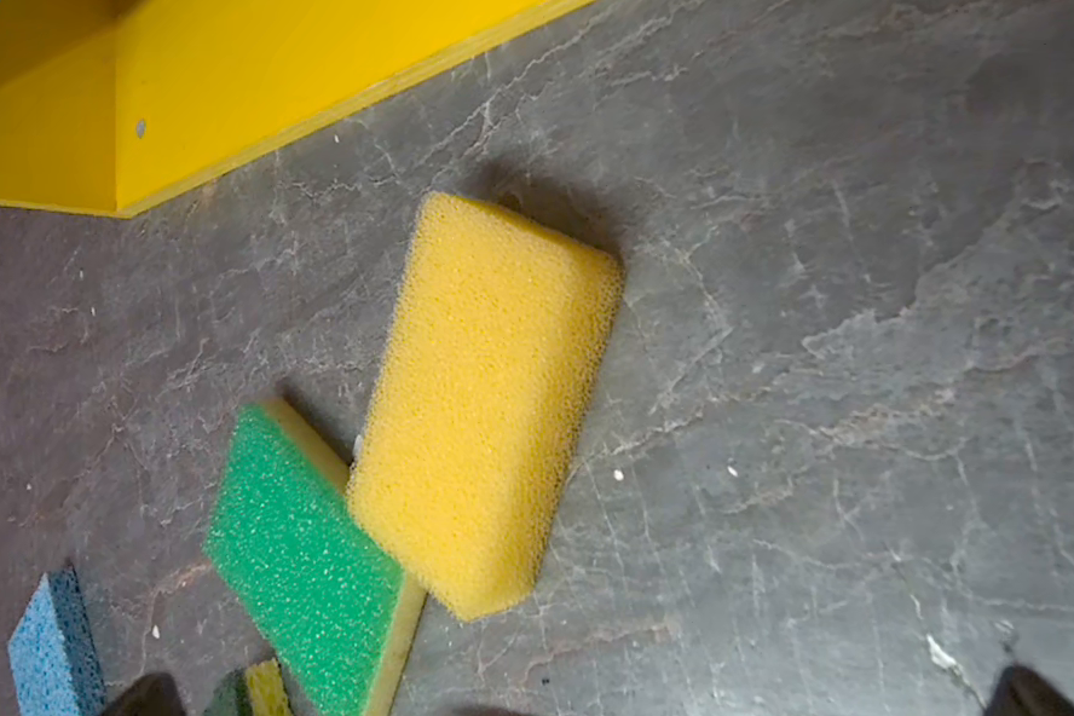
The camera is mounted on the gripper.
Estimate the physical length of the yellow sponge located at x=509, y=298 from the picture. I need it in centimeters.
11.3

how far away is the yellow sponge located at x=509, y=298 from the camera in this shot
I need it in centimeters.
24.4

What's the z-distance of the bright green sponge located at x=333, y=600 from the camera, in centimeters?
29.7

